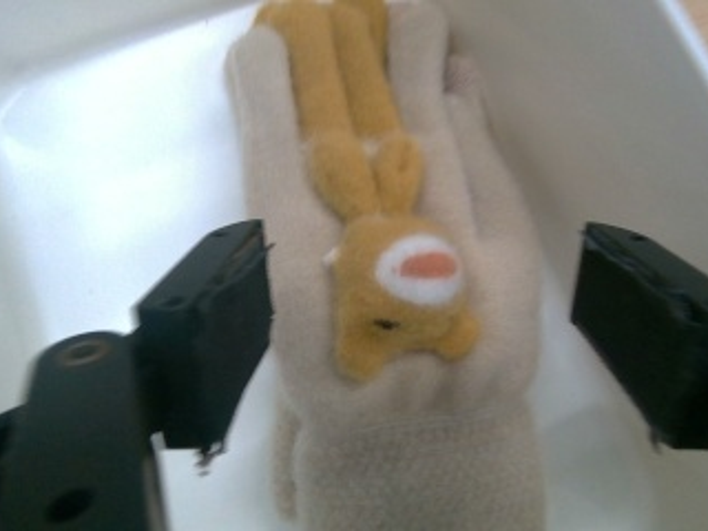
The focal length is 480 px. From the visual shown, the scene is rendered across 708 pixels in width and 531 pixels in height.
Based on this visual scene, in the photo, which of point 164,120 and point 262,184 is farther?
point 164,120

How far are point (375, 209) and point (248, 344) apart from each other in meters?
0.061

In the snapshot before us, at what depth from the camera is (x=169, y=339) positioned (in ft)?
0.240

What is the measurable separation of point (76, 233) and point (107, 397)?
0.143 meters

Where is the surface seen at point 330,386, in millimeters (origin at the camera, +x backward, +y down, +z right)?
(-127, 32, -6)

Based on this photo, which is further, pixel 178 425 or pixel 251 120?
pixel 251 120

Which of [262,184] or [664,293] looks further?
[262,184]

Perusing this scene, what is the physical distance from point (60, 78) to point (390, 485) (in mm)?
196

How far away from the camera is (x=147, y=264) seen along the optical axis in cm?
18.3

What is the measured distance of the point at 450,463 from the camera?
125mm

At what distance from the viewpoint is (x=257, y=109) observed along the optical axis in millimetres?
154

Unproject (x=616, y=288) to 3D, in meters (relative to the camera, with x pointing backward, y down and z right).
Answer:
(-0.084, 0.004, 0.048)

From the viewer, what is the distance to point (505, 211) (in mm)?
146

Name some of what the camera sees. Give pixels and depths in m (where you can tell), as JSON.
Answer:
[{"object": "white bin", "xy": [609, 122]}, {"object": "beige glove", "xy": [286, 200], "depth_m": 0.141}]

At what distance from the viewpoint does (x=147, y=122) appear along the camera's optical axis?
19.3cm

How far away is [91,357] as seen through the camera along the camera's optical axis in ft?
0.241

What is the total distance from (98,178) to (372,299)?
130mm

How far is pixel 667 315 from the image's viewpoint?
7.2cm
